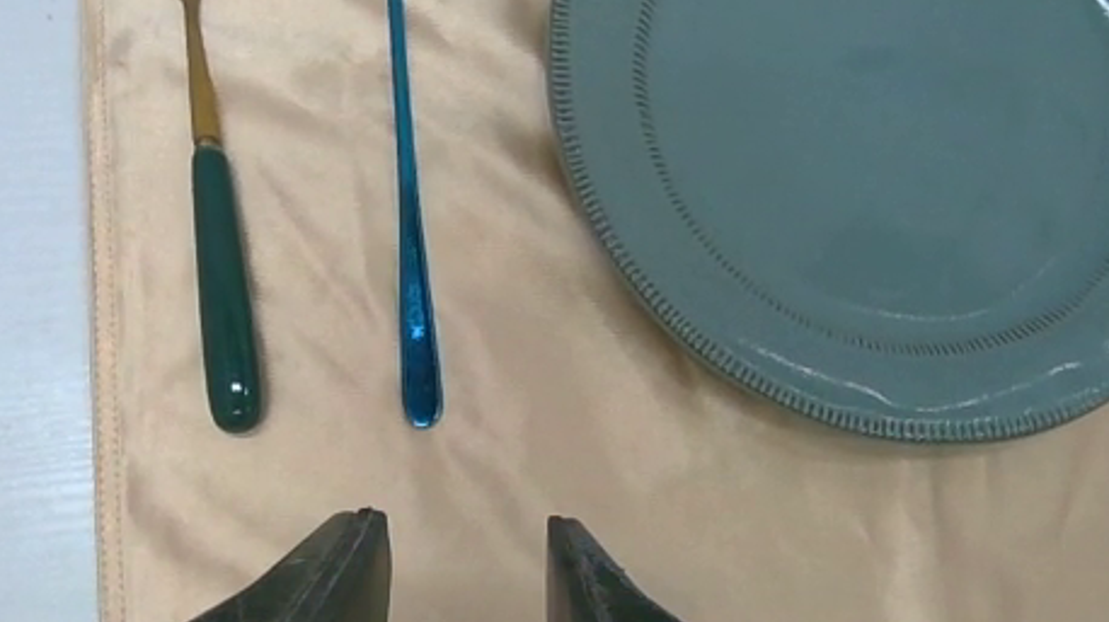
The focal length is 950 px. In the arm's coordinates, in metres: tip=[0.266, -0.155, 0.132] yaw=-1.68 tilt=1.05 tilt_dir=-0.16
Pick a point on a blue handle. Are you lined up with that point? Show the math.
Blue handle: at (417, 318)
Going straight down, the gripper lands at: (443, 546)
Offset right in the picture: about -0.008 m
Offset up in the picture: about 0.065 m
Picture right, in the arm's axes = (cos(yaw), sin(yaw)) = (cos(-1.68), sin(-1.68)) = (-0.109, -0.994)
Picture up, in the arm's axes = (-sin(yaw), cos(yaw)) = (0.994, -0.109)
Move = offset right * picture right + offset up * picture up = -0.008 * (-0.109, -0.994) + 0.065 * (0.994, -0.109) = (0.065, 0.001) m
Target = tip + move = (0.266, -0.155) + (0.065, 0.001) = (0.331, -0.154) m
Length of the move = sqrt(0.065^2 + 0.001^2) = 0.065 m
Lined up (within 0.02 m)? 0.065 >= 0.02, so no
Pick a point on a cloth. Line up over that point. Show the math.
Cloth: at (1073, 562)
Going straight down, the gripper lands at: (443, 546)
Offset right in the picture: about 0.190 m
Offset up in the picture: about -0.003 m
Picture right, in the arm's axes = (cos(yaw), sin(yaw)) = (cos(-1.68), sin(-1.68)) = (-0.109, -0.994)
Picture up, in the arm's axes = (-sin(yaw), cos(yaw)) = (0.994, -0.109)
Move = offset right * picture right + offset up * picture up = 0.190 * (-0.109, -0.994) + (-0.003) * (0.994, -0.109) = (-0.024, -0.189) m
Target = tip + move = (0.266, -0.155) + (-0.024, -0.189) = (0.242, -0.344) m
Length of the move = sqrt((-0.024)^2 + (-0.189)^2) = 0.191 m
Lined up already (within 0.02 m)? 0.191 >= 0.02, so no
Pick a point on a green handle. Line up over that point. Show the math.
Green handle: at (233, 381)
Going straight down, the gripper lands at: (443, 546)
Offset right in the picture: about -0.058 m
Offset up in the picture: about 0.043 m
Picture right, in the arm's axes = (cos(yaw), sin(yaw)) = (cos(-1.68), sin(-1.68)) = (-0.109, -0.994)
Picture up, in the arm's axes = (-sin(yaw), cos(yaw)) = (0.994, -0.109)
Move = offset right * picture right + offset up * picture up = -0.058 * (-0.109, -0.994) + 0.043 * (0.994, -0.109) = (0.049, 0.053) m
Target = tip + move = (0.266, -0.155) + (0.049, 0.053) = (0.315, -0.102) m
Length of the move = sqrt(0.049^2 + 0.053^2) = 0.072 m
Lined up already (within 0.02 m)? 0.072 >= 0.02, so no
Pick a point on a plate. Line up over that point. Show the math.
Plate: at (901, 100)
Going straight down, the gripper lands at: (443, 546)
Offset right in the picture: about 0.139 m
Offset up in the picture: about 0.137 m
Picture right, in the arm's axes = (cos(yaw), sin(yaw)) = (cos(-1.68), sin(-1.68)) = (-0.109, -0.994)
Picture up, in the arm's axes = (-sin(yaw), cos(yaw)) = (0.994, -0.109)
Move = offset right * picture right + offset up * picture up = 0.139 * (-0.109, -0.994) + 0.137 * (0.994, -0.109) = (0.121, -0.153) m
Target = tip + move = (0.266, -0.155) + (0.121, -0.153) = (0.387, -0.308) m
Length of the move = sqrt(0.121^2 + (-0.153)^2) = 0.195 m
Lined up already (within 0.02 m)? 0.195 >= 0.02, so no
